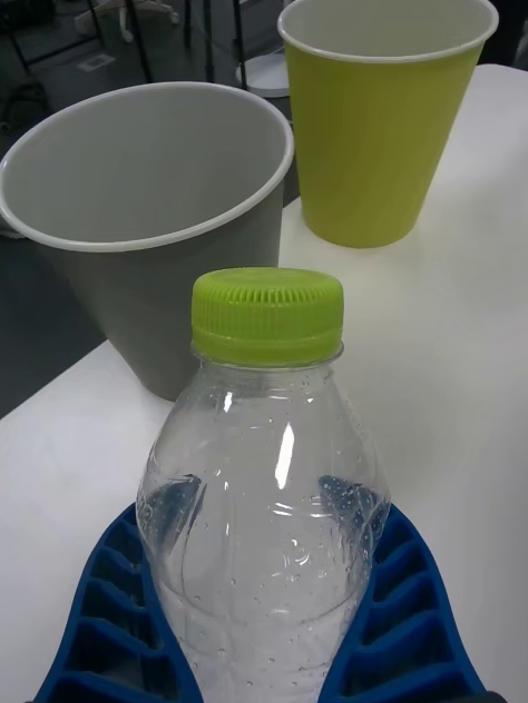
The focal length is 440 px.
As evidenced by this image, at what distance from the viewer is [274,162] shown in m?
0.336

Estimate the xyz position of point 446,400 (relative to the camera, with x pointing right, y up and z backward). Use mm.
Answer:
(180, -49, -431)

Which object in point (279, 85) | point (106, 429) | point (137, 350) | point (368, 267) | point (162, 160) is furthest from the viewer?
point (279, 85)

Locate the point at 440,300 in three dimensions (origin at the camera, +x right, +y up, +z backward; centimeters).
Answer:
(20.4, 5.9, -50.6)

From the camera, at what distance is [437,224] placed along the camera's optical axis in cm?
58.4

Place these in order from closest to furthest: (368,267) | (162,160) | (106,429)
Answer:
(162,160)
(106,429)
(368,267)

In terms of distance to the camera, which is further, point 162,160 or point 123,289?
point 162,160

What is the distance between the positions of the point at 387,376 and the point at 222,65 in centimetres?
261.3

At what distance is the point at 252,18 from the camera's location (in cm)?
288.3

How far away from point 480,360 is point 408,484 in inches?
6.38

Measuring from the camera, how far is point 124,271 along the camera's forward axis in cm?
26.2

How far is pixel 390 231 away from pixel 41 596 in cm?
52.5

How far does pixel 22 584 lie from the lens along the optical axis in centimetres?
35.7

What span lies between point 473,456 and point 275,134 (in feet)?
1.064

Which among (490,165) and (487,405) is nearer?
(487,405)

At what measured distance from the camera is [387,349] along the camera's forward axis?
471 mm

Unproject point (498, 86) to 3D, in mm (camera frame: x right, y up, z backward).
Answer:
(423, 480, -784)

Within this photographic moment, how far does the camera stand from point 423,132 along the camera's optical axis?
0.435 metres

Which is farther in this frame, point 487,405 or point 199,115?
point 487,405

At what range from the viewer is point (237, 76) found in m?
2.371

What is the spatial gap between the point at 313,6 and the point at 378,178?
0.650ft

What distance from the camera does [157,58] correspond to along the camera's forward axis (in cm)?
257.9

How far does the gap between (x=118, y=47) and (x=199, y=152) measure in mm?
3015
